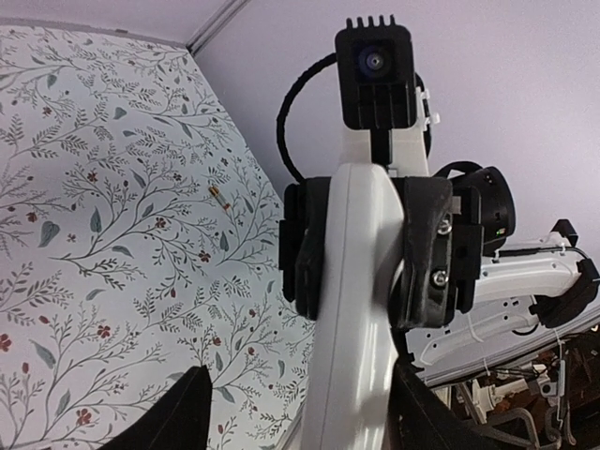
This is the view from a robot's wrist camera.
(1) Taking depth into account, what's the distance between the flowered cloth at (x=94, y=235) and the remote control at (x=352, y=375)? (Unit: inches) Reply in plain English.
Solution: Roughly 13.0 in.
(2) Taking depth into account, what's the distance between the point at (x=446, y=67) and the point at (x=553, y=309)? (Unit: inches) Reply in plain English.
Solution: Roughly 17.9 in.
(3) Taking depth into account, what's the distance between the point at (x=482, y=285) and the point at (x=140, y=297)? (Unit: inches) Reply in plain English.
Solution: Roughly 13.8 in.
(4) Taking depth into account, what's the distance between the point at (x=176, y=316) and the point at (x=534, y=295)? (Unit: inches) Reply in plain English.
Solution: Roughly 17.4 in.
(5) Is the remote control at (x=352, y=375) nearer to the camera than the flowered cloth at (x=94, y=235), or the other way round? Reply in plain English.
Solution: That's the remote control.
